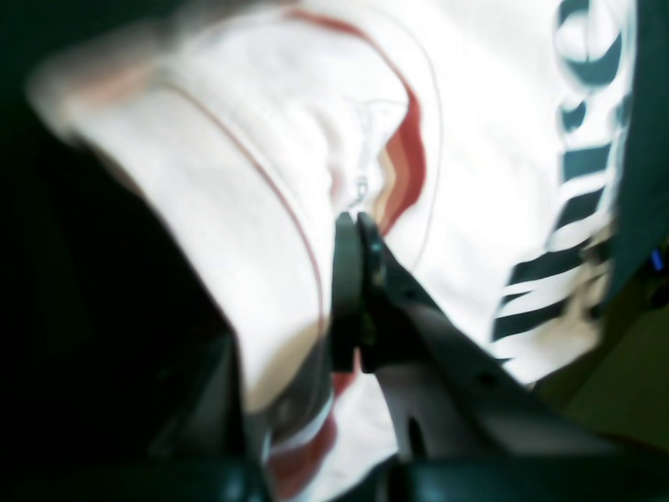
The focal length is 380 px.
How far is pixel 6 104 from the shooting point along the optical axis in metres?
0.095

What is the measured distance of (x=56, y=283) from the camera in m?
0.103

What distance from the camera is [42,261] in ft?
0.336

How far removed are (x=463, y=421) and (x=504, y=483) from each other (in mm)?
18

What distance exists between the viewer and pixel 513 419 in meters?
0.054

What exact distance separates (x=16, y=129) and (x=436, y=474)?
12.2cm

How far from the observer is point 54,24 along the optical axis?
0.097 metres

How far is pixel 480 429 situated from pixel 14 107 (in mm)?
127

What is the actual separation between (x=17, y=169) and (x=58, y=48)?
3.3 centimetres

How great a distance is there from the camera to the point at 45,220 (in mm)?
100

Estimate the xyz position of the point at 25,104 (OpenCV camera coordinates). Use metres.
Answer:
(-0.079, -0.038, 0.096)

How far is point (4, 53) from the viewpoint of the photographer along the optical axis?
9.2cm

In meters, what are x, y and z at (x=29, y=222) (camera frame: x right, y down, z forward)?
(-0.082, -0.008, 0.101)

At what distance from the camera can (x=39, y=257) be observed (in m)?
0.102
